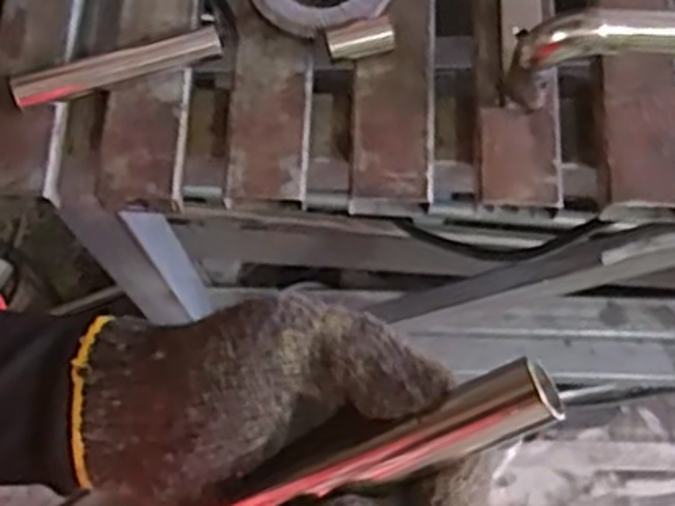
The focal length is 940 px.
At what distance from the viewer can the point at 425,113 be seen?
0.566 m

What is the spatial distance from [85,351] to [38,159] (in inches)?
10.37

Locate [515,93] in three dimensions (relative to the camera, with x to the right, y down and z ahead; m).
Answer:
(0.105, -0.094, 0.551)

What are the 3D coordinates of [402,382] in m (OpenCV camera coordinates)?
(0.021, 0.041, 0.297)

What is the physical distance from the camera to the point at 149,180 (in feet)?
1.836

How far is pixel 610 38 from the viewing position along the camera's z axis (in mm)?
498

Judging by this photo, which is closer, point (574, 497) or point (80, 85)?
point (80, 85)

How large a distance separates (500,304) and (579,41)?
0.692 meters

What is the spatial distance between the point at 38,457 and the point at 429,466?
0.464 feet

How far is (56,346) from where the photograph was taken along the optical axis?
33.6 centimetres

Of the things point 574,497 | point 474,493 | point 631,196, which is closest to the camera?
point 474,493

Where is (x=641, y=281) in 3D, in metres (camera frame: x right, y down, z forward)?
(0.397, 0.037, 1.229)

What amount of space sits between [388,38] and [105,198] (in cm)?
19.4

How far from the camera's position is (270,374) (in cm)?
30.4

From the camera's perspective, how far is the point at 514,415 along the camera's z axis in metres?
0.289

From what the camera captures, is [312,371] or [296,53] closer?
[312,371]

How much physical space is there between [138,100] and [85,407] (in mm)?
286

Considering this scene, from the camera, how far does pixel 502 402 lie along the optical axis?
0.290 m

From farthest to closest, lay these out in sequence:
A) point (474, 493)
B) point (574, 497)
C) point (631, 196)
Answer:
point (574, 497) > point (631, 196) > point (474, 493)

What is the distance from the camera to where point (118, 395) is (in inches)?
12.80

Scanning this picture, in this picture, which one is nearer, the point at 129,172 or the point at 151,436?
the point at 151,436

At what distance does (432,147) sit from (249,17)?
0.143 meters

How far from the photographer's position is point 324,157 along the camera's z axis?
1.922 feet
